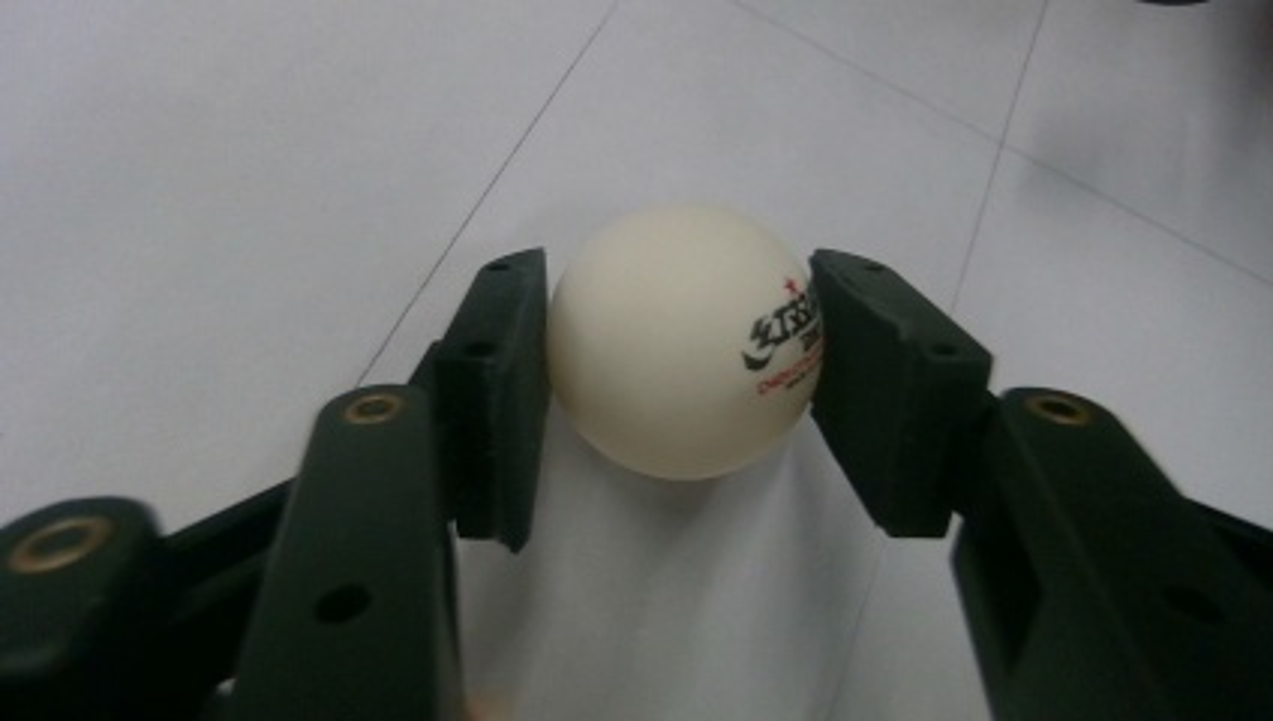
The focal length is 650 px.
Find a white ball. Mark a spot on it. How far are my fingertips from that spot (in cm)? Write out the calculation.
Where the fingertips would meet: pixel (665, 332), depth ≈ 10.8 cm
White ball: pixel (680, 343), depth ≈ 7.1 cm
Ahead = object depth − fingertip depth = 7.1 − 10.8 = -3.7 cm
Right of the fingertips ≈ 0.0 cm
Down from the fingertips ≈ 0.3 cm
Straight-line distance = √(ahead² + right² + down²) = √((-3.7)² + 0.0² + 0.3²) = 3.7 cm
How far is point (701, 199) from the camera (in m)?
0.130
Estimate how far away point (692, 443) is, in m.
0.076
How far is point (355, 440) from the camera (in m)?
0.068
